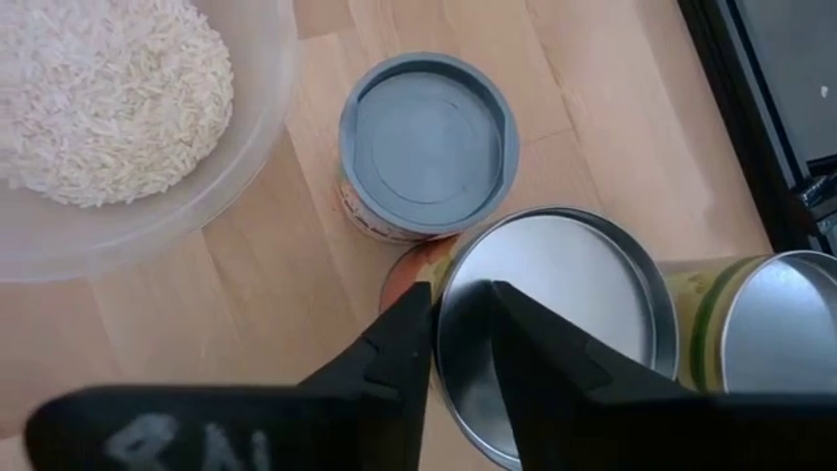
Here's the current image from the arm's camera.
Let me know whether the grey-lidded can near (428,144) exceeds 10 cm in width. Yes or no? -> No.
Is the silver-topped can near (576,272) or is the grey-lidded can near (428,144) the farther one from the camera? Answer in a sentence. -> Looking at the silver-topped can near (576,272) and the grey-lidded can near (428,144), the one further back is the grey-lidded can.
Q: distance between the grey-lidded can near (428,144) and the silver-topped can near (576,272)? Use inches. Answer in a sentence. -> As the crow flies, the grey-lidded can near (428,144) to the silver-topped can near (576,272) is 2.5 in.
